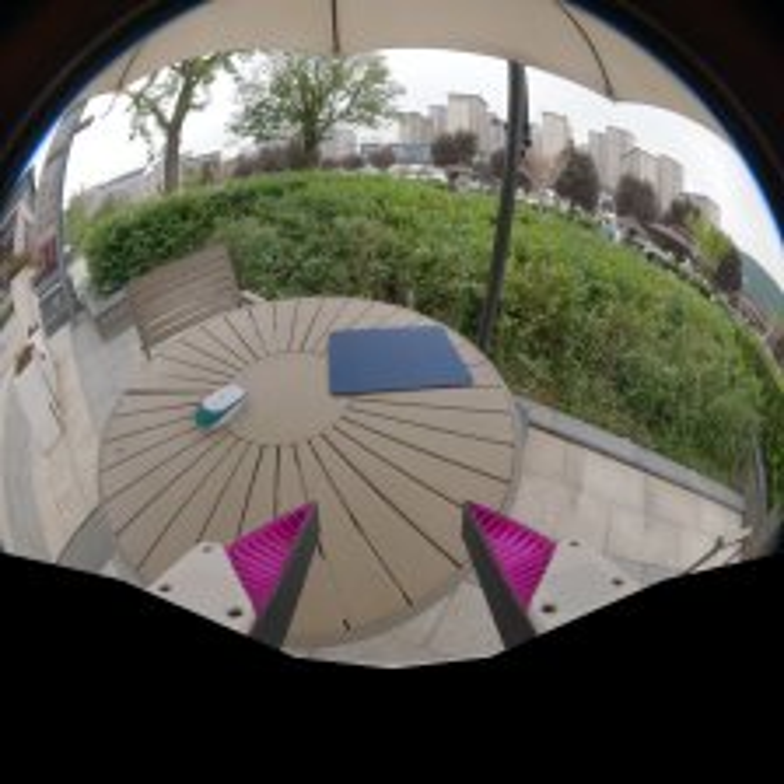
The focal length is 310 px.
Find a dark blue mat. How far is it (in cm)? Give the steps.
Location: (400, 358)
Edge pixels: (332, 363), (461, 354)
Apparent size = sqrt((461 - 332)^2 + (363 - 354)^2) = 129 px
Actual size ≈ 25.1 cm
Distance from the camera = focal length * actual size / apparent size = 310 * 25.1 / 129 = 60.3 cm
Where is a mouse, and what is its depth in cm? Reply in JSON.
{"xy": [222, 407], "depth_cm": 41.8}
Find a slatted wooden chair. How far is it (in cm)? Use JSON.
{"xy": [183, 295], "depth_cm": 92.4}
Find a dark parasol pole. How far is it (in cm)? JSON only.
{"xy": [505, 211], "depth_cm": 76.2}
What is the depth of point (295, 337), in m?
0.622
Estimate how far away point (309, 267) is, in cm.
216.0
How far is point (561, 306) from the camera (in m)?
1.418
